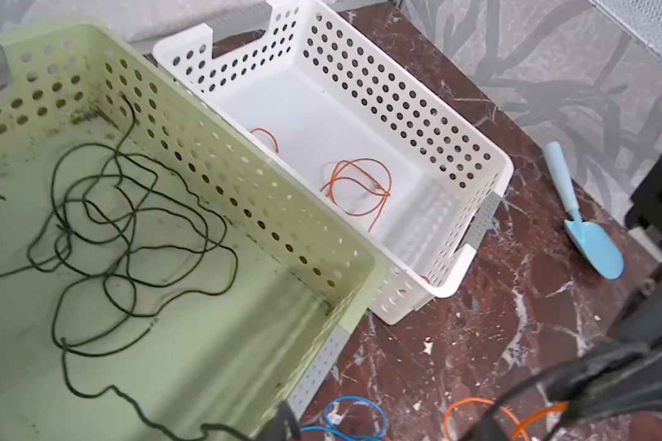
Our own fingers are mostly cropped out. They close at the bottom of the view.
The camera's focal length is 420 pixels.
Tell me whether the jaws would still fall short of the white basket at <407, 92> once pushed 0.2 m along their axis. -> Yes.
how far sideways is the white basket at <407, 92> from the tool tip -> 0.029 m to the right.
